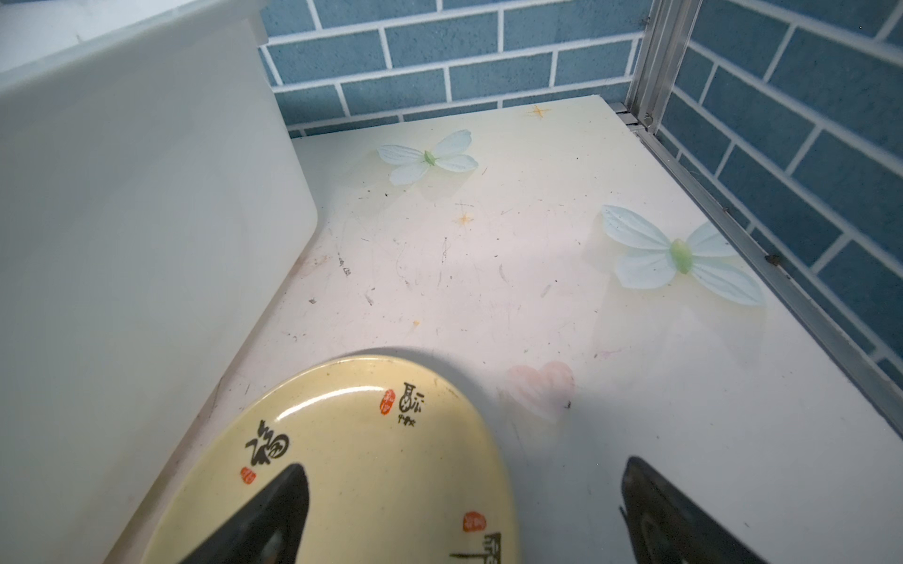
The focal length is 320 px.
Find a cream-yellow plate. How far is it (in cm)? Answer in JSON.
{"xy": [387, 437], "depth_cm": 16.5}
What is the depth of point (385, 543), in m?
0.140
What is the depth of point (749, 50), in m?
0.274
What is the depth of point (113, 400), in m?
0.129
